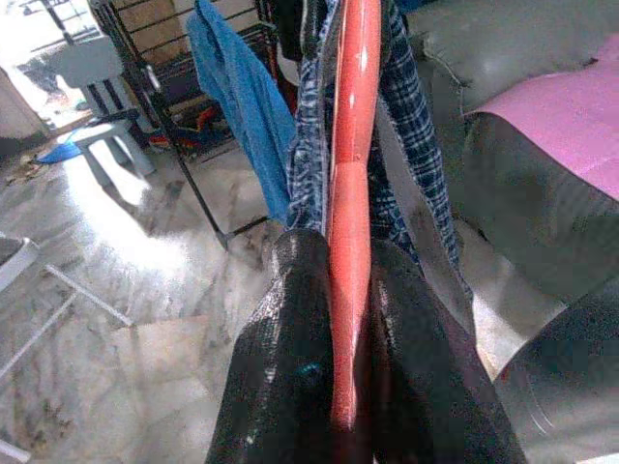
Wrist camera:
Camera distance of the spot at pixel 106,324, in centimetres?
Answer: 124.7
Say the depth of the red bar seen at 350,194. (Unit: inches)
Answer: 3.4
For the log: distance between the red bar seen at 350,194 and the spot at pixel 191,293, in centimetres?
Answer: 125.3
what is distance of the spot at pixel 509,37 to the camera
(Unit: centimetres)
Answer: 83.3
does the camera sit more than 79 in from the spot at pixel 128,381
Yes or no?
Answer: no
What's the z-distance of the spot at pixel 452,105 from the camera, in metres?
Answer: 0.932
